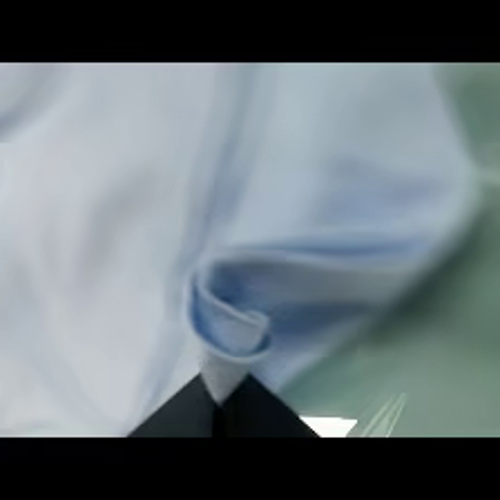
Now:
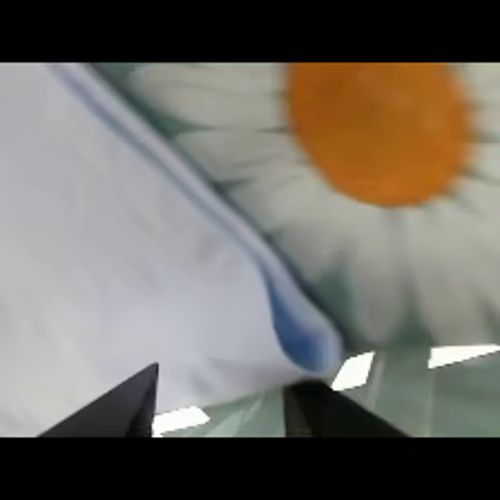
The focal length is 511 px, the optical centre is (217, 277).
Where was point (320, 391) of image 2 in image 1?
on the gripper
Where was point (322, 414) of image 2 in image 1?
on the gripper
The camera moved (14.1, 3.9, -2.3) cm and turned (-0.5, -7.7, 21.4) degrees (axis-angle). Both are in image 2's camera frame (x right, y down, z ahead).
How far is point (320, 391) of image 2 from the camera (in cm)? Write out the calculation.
Match in image 1: it moves with the camera, so can't triangulate
Depth ≈ 16.5 cm
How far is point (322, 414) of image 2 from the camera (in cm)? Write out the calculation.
Match in image 1: it moves with the camera, so can't triangulate
Depth ≈ 15.0 cm
